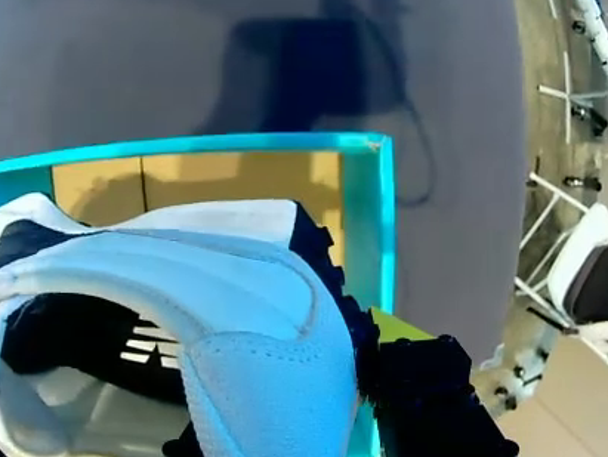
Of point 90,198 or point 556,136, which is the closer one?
point 90,198

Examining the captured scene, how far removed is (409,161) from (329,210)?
98 millimetres

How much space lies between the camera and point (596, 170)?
3.641 ft

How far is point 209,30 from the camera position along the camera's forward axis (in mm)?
266

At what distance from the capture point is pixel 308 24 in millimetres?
269

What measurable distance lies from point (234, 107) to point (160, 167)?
0.10 m

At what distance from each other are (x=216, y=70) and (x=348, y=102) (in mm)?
139

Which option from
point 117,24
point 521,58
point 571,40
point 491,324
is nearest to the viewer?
point 117,24

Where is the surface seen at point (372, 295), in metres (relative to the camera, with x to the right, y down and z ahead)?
(0.048, 0.049, 0.218)

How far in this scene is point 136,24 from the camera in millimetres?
258

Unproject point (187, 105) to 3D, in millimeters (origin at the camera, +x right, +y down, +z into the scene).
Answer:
(-123, -120, 286)

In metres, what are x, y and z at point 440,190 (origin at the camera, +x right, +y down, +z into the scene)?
(0.148, -0.040, 0.317)

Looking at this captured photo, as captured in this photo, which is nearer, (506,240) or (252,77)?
(252,77)

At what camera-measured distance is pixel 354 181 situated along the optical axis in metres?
0.26

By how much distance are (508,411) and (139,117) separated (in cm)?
236.3

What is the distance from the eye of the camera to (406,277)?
34.3cm

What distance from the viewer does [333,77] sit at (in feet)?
0.93

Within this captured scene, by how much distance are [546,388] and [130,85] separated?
7.334ft

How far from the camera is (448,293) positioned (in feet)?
1.16

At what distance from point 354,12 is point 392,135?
0.14 m

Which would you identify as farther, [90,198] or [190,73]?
[90,198]

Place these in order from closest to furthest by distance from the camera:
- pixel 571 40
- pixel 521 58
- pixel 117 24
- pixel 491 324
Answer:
1. pixel 117 24
2. pixel 521 58
3. pixel 491 324
4. pixel 571 40

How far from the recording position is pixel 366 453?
0.804ft
